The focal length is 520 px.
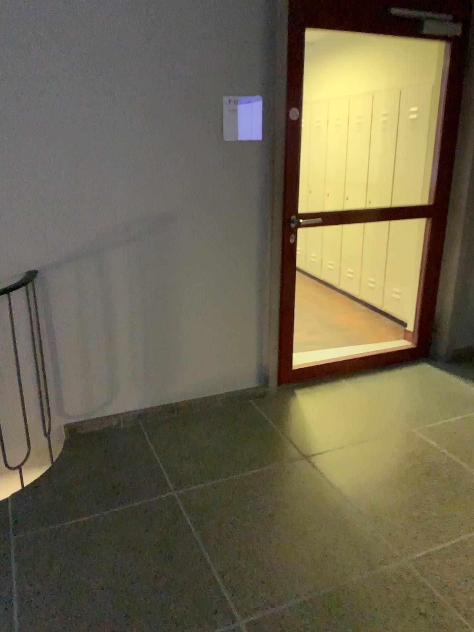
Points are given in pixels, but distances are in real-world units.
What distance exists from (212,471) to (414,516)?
36.0 inches

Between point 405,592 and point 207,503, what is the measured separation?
849 mm

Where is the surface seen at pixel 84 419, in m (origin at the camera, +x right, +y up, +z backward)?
(-0.82, -0.60, -2.83)

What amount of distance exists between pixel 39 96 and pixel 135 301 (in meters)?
1.05

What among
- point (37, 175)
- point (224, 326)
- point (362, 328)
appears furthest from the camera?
point (362, 328)

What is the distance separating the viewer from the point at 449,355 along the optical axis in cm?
366

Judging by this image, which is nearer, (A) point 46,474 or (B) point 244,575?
(B) point 244,575

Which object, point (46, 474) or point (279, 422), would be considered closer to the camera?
point (46, 474)

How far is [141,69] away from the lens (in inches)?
95.4

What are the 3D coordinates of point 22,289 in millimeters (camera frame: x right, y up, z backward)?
(-1013, 96, -2477)

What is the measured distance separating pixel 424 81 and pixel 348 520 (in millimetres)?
3201

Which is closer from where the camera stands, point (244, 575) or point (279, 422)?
point (244, 575)

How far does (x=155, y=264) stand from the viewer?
272cm

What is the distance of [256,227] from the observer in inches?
114

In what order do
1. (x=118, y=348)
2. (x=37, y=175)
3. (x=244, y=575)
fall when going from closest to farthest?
(x=244, y=575)
(x=37, y=175)
(x=118, y=348)

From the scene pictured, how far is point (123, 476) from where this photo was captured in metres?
2.44

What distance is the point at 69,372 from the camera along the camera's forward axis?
2.71m

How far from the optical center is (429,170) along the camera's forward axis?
11.1 feet

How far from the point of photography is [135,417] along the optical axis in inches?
116

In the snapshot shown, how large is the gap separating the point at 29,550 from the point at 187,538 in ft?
1.98

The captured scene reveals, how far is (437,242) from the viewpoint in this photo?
346 cm

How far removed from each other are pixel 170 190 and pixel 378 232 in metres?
2.52

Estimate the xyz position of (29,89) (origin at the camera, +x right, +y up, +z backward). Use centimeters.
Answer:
(-90, 96, -227)
